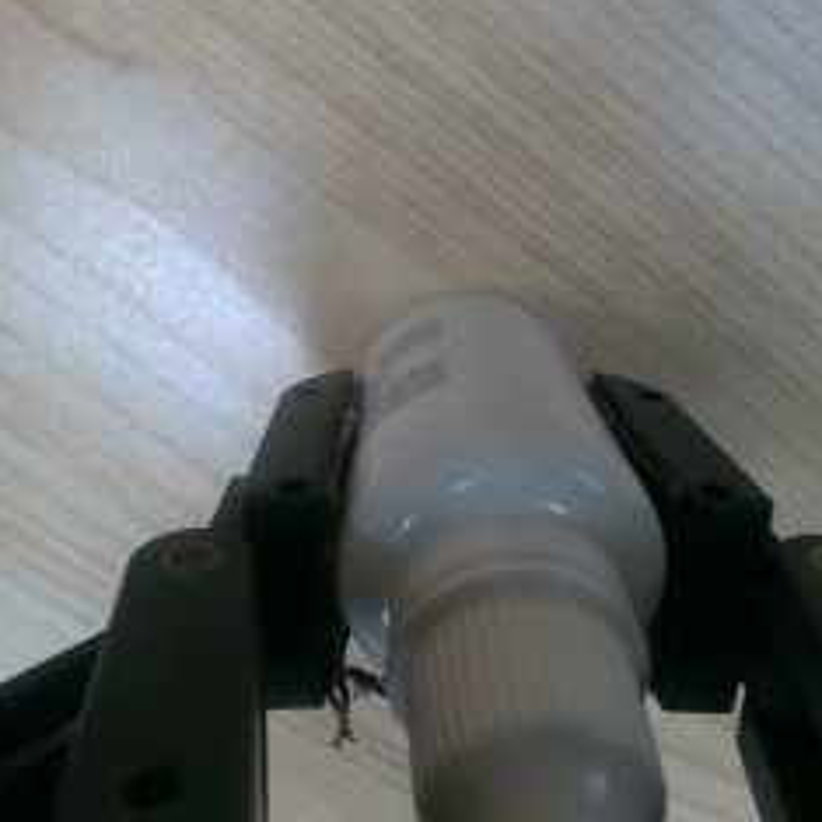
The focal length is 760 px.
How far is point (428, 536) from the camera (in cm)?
7.1
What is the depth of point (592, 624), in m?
0.063
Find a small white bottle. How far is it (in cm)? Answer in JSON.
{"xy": [494, 491], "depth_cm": 7.0}
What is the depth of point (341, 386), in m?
0.110
